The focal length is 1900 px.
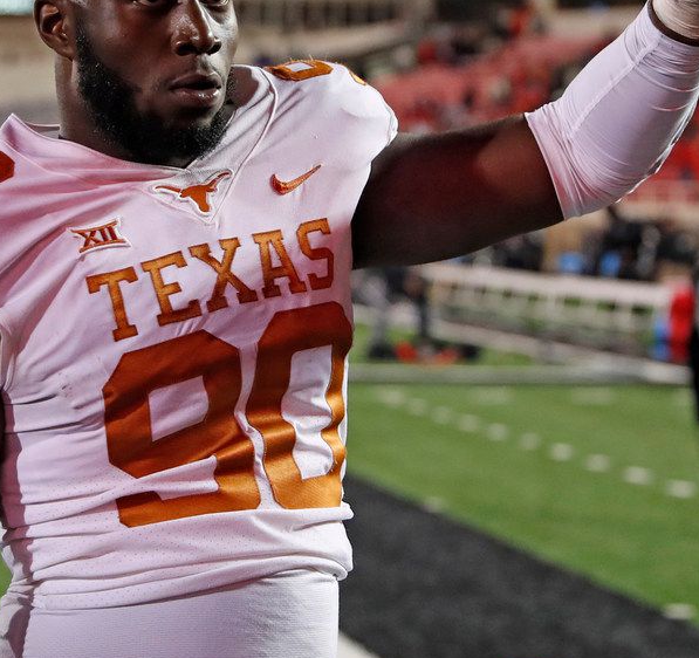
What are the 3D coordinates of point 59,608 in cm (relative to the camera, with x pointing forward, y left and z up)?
(221, 34, -32)

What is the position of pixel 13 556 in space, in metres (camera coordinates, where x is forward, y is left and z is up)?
(2.29, 0.40, -0.27)

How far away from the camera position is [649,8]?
7.30ft

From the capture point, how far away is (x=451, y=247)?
241 centimetres

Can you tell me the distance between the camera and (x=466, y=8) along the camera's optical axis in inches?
2625

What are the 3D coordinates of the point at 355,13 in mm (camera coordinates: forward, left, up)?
(69224, -218, 11550)

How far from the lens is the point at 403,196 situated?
240 cm

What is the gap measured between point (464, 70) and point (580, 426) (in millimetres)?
40647

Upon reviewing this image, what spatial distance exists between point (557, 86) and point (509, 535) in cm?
2951

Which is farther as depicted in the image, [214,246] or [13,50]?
[13,50]

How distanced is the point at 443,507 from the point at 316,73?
8.55 meters

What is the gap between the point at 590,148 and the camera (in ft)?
7.47

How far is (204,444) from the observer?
2198 millimetres

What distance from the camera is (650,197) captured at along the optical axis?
3262 cm

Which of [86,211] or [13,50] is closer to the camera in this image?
[86,211]

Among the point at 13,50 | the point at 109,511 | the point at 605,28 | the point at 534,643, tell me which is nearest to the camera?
the point at 109,511

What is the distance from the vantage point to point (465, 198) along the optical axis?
237 centimetres

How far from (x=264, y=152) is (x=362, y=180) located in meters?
0.13

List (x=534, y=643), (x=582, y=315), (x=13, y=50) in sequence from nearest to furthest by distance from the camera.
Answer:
(x=534, y=643) → (x=582, y=315) → (x=13, y=50)

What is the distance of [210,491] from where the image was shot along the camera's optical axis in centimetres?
219

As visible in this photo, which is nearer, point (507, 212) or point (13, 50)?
point (507, 212)

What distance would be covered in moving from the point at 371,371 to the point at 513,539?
9080 mm

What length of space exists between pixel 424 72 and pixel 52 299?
55.1 m
